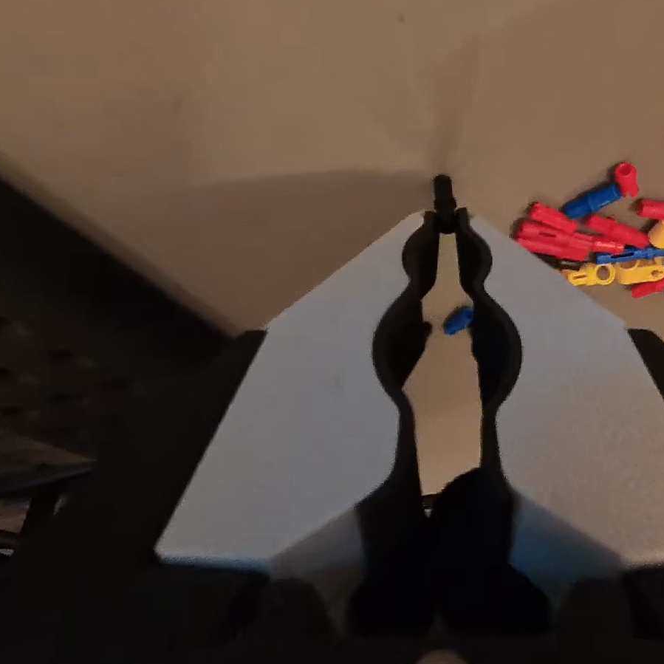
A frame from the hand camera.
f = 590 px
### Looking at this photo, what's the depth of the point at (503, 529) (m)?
Roughly 0.071 m.

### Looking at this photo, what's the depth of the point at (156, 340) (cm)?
It's roughly 20.4 cm from the lens.

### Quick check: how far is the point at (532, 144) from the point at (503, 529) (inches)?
The distance is about 4.1 in.

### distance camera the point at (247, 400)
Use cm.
8.9 cm, roughly.

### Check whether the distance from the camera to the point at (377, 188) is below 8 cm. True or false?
false

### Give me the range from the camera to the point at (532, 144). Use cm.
It's roughly 14.0 cm from the lens.

